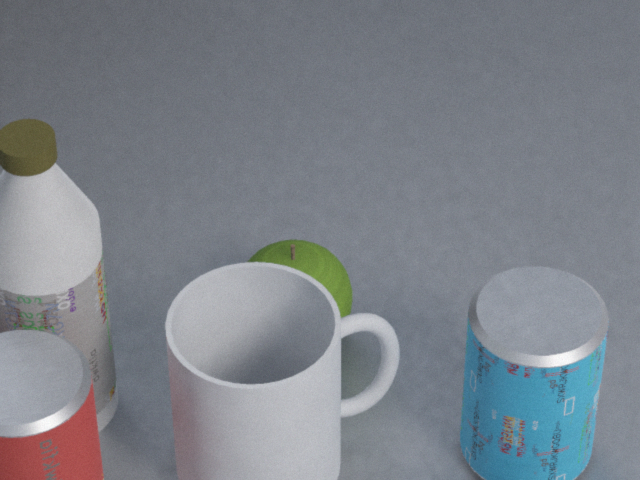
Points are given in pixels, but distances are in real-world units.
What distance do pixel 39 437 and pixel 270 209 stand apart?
0.315m

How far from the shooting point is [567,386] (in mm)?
1083

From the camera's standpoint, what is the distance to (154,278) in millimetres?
1267

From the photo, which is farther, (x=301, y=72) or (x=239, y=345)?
(x=301, y=72)

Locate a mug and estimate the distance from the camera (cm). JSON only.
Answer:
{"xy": [264, 346], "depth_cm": 115.8}

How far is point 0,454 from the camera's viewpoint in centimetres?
104.6

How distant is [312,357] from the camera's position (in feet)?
3.759

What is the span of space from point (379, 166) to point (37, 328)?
317 millimetres

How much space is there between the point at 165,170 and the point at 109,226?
0.062 m

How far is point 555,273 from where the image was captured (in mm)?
1112

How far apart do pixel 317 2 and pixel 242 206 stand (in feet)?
0.712

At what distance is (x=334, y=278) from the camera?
1.189 meters

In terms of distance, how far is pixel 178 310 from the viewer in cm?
109.9

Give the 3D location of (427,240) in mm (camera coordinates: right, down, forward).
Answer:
(67, 0, 1290)

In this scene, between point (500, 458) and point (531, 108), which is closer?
point (500, 458)

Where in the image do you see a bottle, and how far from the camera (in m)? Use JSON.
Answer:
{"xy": [53, 255], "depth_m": 1.074}

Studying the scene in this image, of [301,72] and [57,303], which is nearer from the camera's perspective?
[57,303]

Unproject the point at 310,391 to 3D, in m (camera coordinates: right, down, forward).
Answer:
(-0.005, 0.078, 1.069)

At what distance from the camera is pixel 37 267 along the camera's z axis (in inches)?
42.27
